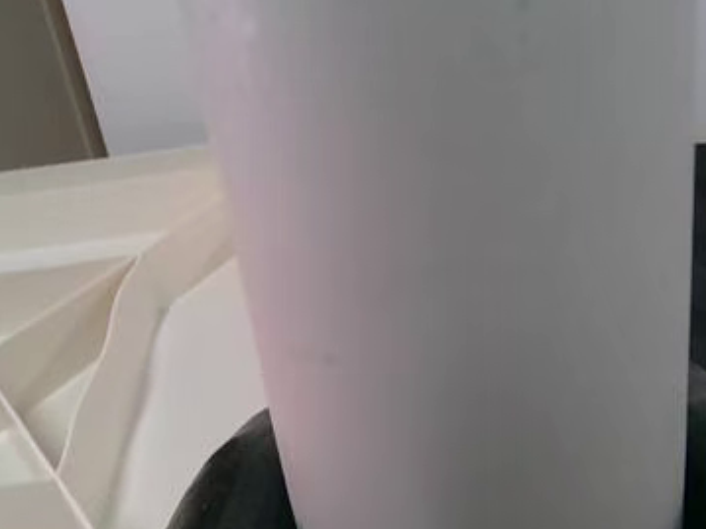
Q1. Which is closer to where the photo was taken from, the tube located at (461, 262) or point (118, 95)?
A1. tube located at (461, 262)

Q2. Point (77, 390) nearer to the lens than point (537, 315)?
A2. no

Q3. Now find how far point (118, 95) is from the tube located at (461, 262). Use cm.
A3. 53.8

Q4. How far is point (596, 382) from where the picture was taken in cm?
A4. 5.4

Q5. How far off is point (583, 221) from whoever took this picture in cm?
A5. 5.3

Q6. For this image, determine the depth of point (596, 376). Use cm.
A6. 5.4

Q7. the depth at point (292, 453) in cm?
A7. 6.3

